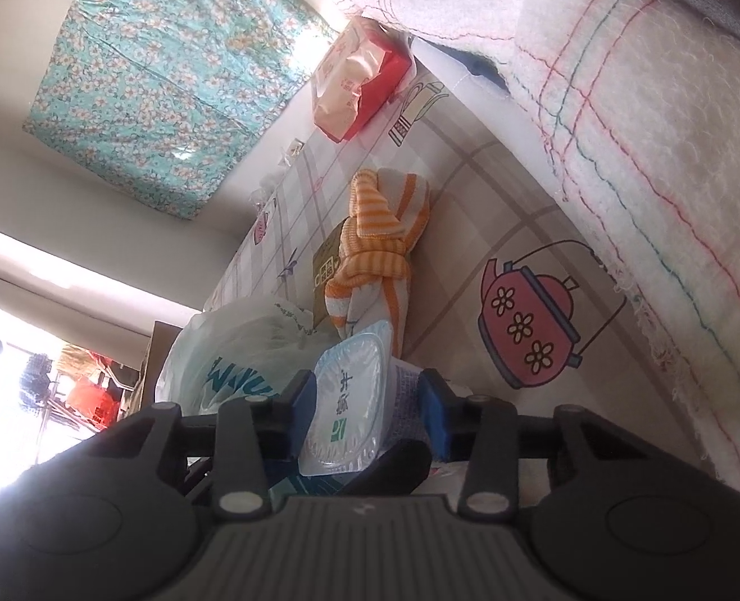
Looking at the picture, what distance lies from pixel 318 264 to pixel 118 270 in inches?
66.70

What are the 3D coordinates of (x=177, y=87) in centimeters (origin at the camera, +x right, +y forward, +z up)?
(-87.9, 159.6, 96.3)

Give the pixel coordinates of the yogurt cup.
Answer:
[353, 405]

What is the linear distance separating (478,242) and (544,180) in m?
0.05

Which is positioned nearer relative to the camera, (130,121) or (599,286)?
(599,286)

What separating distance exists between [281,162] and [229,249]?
0.56m

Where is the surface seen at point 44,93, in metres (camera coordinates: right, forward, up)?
(-1.613, 1.424, 1.006)

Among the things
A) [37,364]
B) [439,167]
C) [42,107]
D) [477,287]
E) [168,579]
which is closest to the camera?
[168,579]

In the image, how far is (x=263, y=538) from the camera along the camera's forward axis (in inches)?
1.98

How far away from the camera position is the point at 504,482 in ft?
0.21

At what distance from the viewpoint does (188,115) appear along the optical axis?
169.8 centimetres

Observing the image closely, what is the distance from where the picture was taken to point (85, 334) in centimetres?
166.2

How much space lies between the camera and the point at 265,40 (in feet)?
5.01

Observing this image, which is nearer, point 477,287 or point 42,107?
point 477,287

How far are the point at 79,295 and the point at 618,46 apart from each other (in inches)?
81.85

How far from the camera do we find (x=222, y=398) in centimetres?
24.0

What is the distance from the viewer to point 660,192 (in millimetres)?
92

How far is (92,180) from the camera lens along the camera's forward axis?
5.964ft
